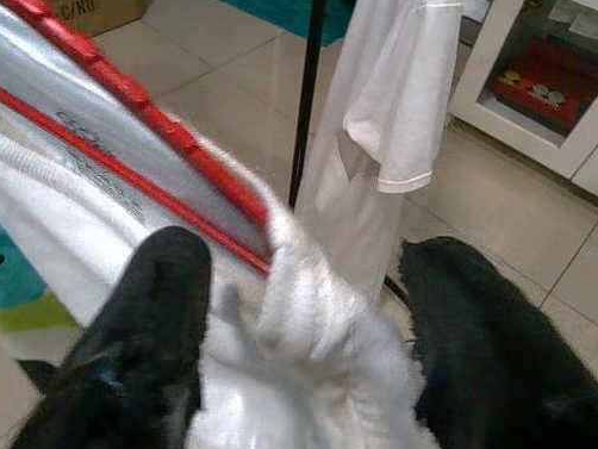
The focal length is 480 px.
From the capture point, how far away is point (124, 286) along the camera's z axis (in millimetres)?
73

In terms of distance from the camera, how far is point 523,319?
2.75 inches

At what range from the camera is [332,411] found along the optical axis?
0.433ft

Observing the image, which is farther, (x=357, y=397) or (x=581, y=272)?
(x=581, y=272)

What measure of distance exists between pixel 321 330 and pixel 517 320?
44 mm

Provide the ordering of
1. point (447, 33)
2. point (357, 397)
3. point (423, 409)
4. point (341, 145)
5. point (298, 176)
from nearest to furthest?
point (423, 409) < point (357, 397) < point (447, 33) < point (341, 145) < point (298, 176)

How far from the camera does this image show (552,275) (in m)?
1.08

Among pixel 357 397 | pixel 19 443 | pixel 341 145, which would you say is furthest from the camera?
pixel 341 145

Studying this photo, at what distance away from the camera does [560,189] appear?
1.25m

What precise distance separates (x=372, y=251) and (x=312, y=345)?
2.134 feet

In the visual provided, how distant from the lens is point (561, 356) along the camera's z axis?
0.07m

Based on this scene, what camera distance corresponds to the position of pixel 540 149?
47.61 inches

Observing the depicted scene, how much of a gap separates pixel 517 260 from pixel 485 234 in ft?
0.29

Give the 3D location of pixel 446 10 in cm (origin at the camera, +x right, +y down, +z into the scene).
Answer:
(12.2, -17.9, 40.5)

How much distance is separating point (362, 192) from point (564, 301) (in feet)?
2.09

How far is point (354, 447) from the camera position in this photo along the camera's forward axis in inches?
5.13

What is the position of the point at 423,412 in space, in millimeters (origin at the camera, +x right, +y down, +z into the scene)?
(21, 32, 82)

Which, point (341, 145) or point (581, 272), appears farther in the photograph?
point (581, 272)

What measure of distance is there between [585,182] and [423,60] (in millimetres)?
940

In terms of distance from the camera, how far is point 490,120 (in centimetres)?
126.0

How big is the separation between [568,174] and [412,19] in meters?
0.95

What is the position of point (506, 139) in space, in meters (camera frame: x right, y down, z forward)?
(0.532, -0.217, 1.261)

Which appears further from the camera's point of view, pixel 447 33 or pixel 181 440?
pixel 447 33
